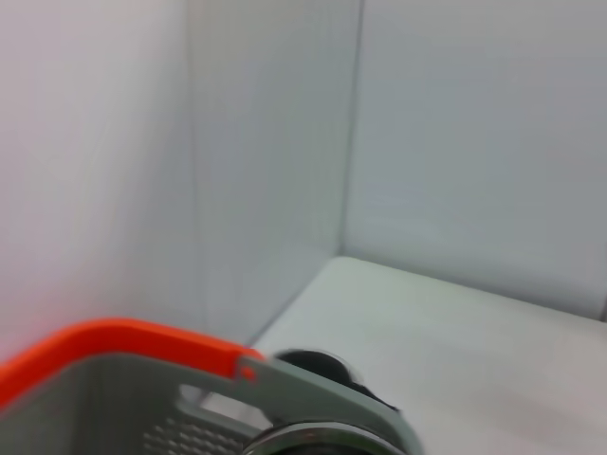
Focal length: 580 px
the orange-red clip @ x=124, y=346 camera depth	411 millimetres
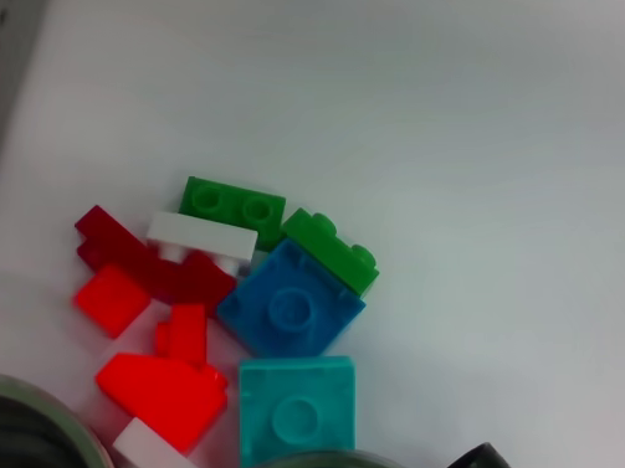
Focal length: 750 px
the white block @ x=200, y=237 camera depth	222 millimetres
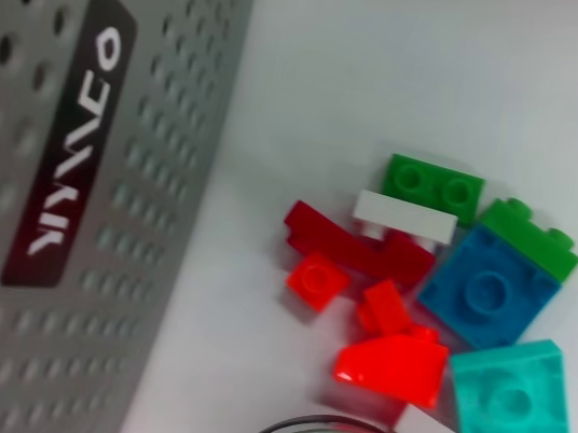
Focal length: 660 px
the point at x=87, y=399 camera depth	170 millimetres
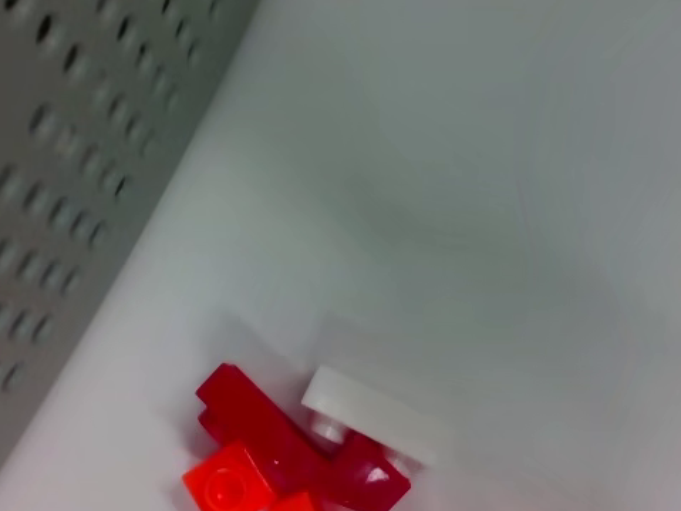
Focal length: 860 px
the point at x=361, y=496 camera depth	181 millimetres
